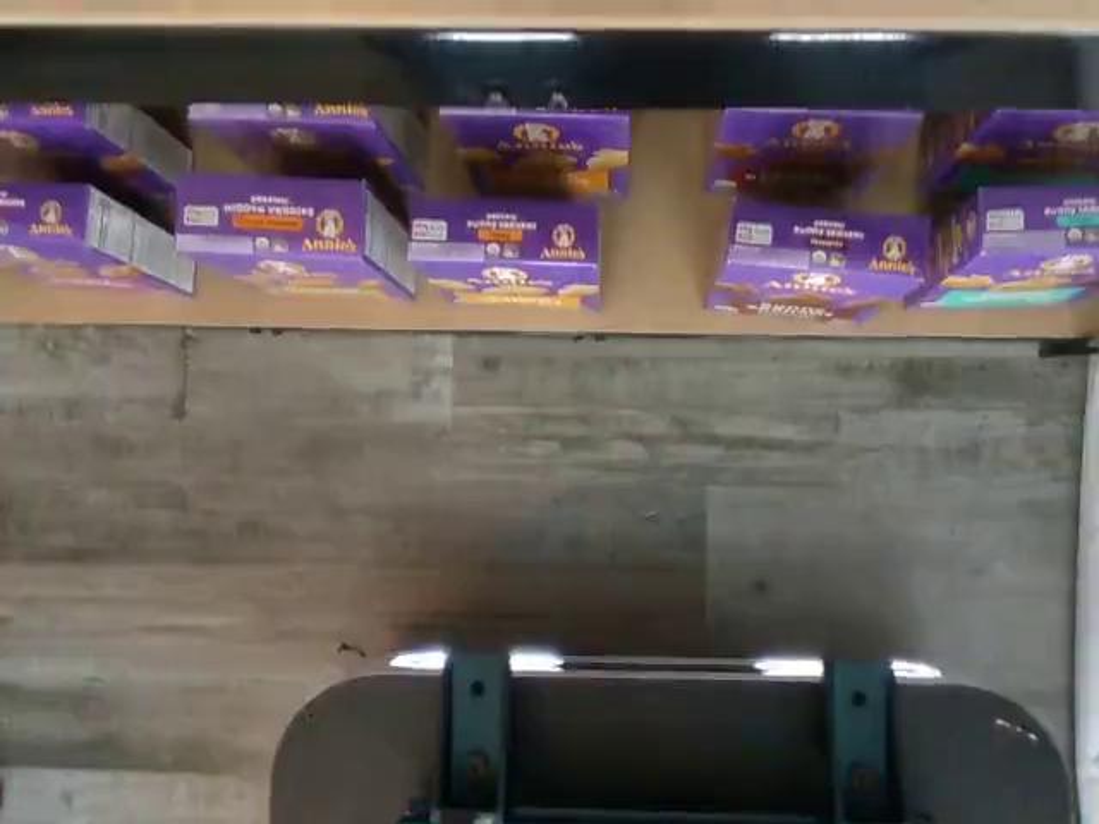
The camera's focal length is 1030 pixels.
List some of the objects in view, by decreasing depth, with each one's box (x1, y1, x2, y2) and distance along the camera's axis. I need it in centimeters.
- purple snack box: [440, 108, 630, 196]; 81.3 cm
- purple snack box: [709, 108, 922, 194]; 81.1 cm
- purple snack box: [0, 103, 191, 204]; 80.5 cm
- purple snack box: [189, 103, 428, 191]; 79.9 cm
- purple snack box: [922, 108, 1099, 187]; 77.6 cm
- purple snack box: [0, 182, 194, 295]; 76.2 cm
- purple snack box: [177, 175, 416, 299]; 74.7 cm
- purple snack box: [409, 197, 599, 309]; 73.9 cm
- purple snack box: [709, 197, 929, 321]; 72.6 cm
- purple snack box: [920, 185, 1099, 309]; 72.1 cm

